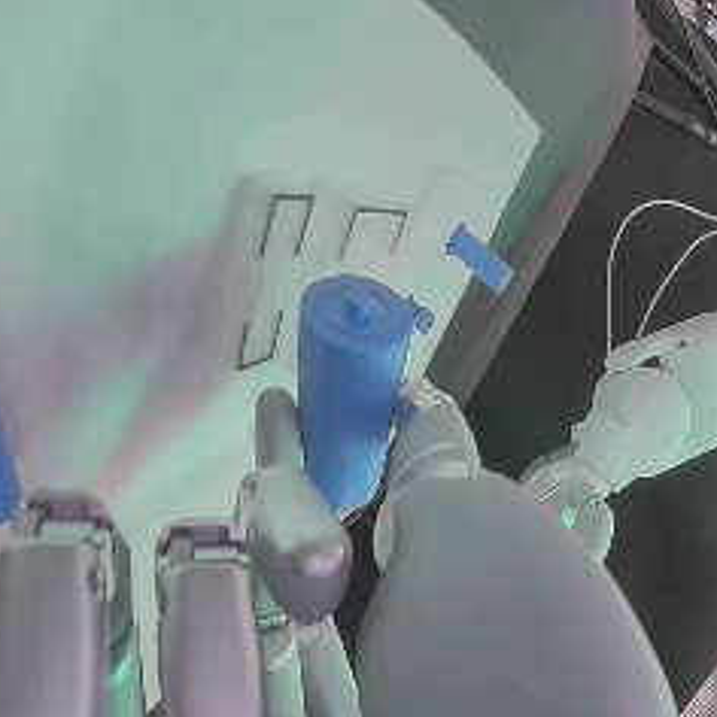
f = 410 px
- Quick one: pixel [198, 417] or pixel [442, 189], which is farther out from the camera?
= pixel [442, 189]
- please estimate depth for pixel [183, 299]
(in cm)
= 12.6
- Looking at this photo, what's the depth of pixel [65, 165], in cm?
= 7.8
